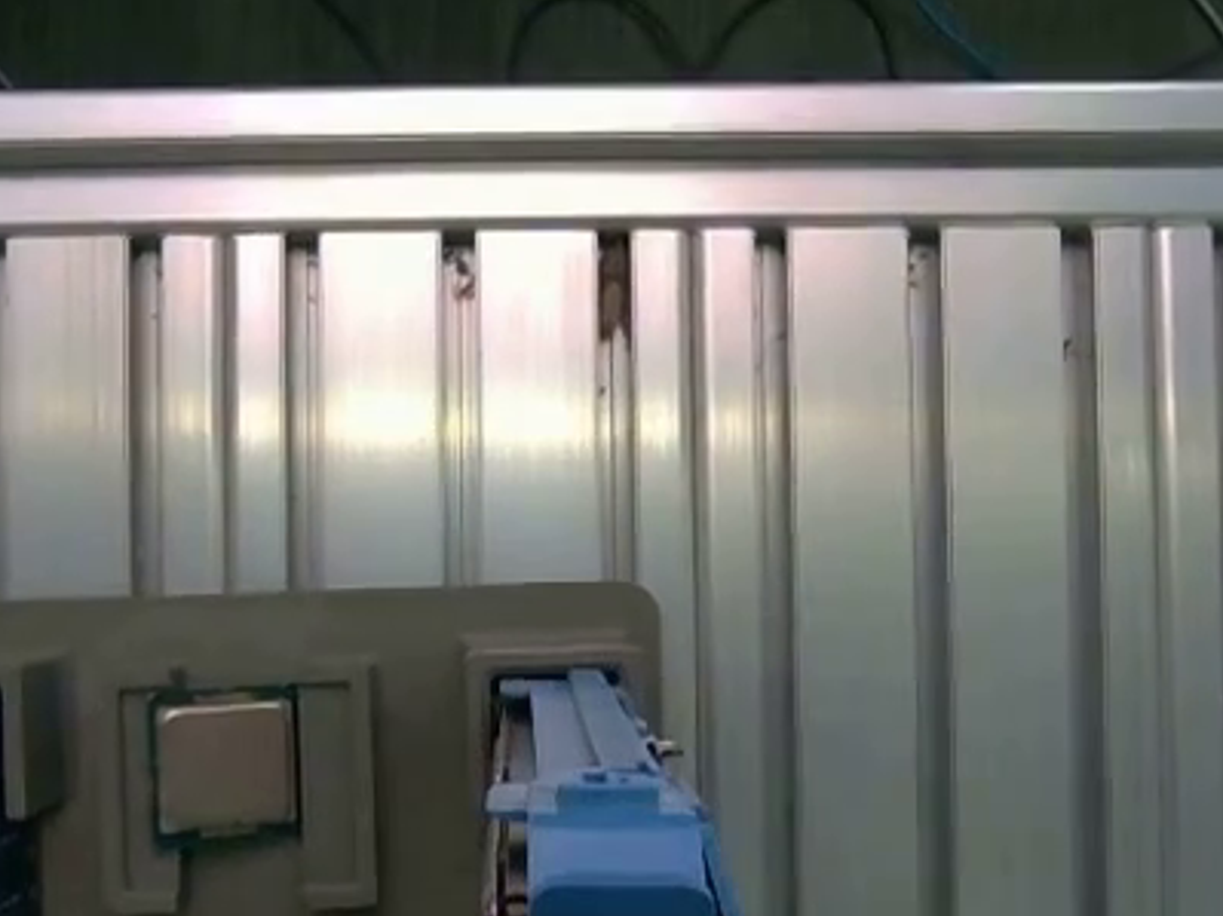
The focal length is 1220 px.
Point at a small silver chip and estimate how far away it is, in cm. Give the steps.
Location: (222, 745)
Opposite edges: (158, 769), (293, 763)
Apparent size = √((293 − 158)² + (769 − 763)²) = 135 px
True size ≈ 3.1 cm
Depth = focal length × true size / apparent size = 1220 × 3.1 / 135 = 28.0 cm
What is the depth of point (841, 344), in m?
0.313
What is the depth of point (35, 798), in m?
0.281
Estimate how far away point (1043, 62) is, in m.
1.175
